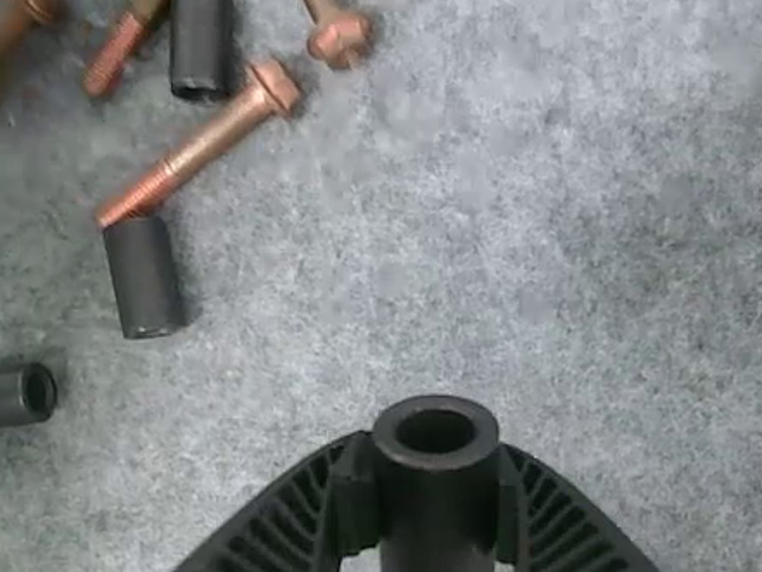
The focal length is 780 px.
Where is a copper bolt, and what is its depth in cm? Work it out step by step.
Position in the image: (270, 92)
Endpoints: (138, 215), (288, 72)
Apparent size = sqrt((288 - 138)**2 + (215 - 72)**2) = 207 px
Actual size ~ 6.4 cm
Distance from the camera = focal length * actual size / apparent size = 780 * 6.4 / 207 = 24.1 cm
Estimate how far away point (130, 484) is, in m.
0.243
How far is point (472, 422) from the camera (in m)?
0.130
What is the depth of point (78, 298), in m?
0.246
